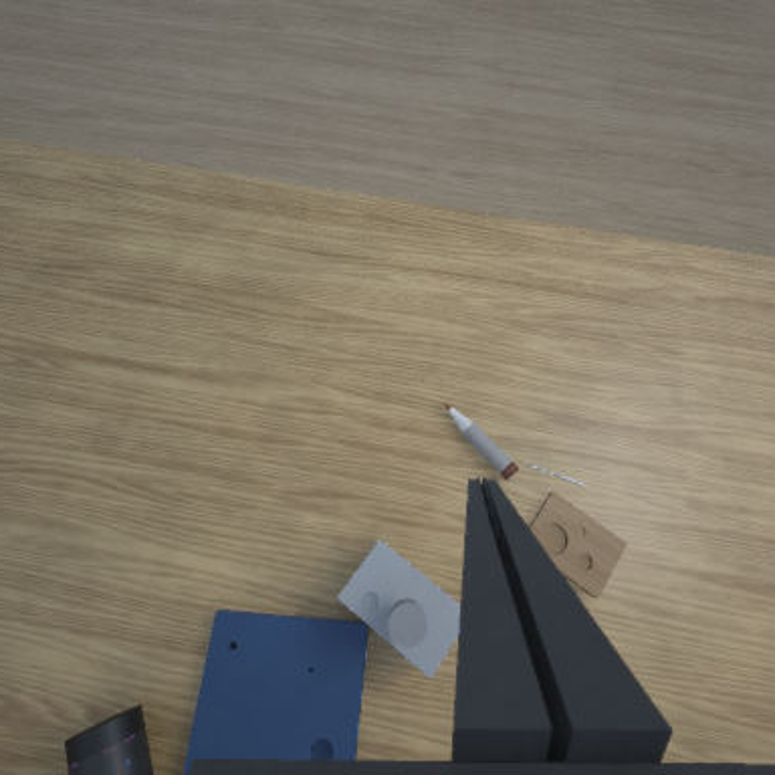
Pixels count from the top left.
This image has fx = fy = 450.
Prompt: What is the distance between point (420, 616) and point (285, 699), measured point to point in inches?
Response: 6

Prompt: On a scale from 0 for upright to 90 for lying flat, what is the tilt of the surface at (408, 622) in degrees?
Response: 90

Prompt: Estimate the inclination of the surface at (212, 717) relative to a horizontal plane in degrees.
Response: 0

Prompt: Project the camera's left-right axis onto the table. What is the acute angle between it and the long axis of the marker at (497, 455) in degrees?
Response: 49

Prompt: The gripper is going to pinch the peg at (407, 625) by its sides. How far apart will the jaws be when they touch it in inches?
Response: 1

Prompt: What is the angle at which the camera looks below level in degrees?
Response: 70

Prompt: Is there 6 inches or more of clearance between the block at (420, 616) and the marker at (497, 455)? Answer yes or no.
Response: No.

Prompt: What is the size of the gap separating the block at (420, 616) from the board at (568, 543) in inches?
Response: 3

